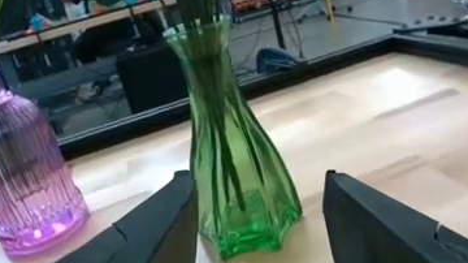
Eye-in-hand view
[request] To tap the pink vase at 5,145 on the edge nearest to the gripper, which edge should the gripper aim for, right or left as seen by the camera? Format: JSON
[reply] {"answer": "right"}
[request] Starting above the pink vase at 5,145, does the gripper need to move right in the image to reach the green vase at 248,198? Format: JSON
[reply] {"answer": "yes"}
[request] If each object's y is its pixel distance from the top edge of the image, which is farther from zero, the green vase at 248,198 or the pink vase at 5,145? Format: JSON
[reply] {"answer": "the green vase"}
